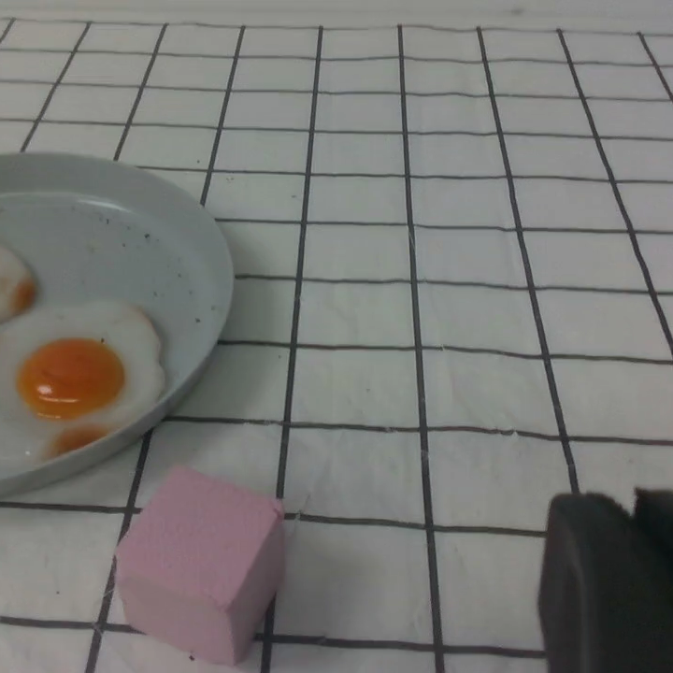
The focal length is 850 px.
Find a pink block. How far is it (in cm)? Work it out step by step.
Location: (202, 560)
Endpoints: (162, 640), (238, 486)
Size in the image = √((238 - 162)² + (640 - 486)²) = 172 px
Physical size ≈ 4.8 cm
Depth = focal length × physical size / size in the image = 850 × 4.8 / 172 = 23.7 cm
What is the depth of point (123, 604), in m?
0.23
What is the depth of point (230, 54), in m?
0.50
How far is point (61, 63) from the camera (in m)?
0.49
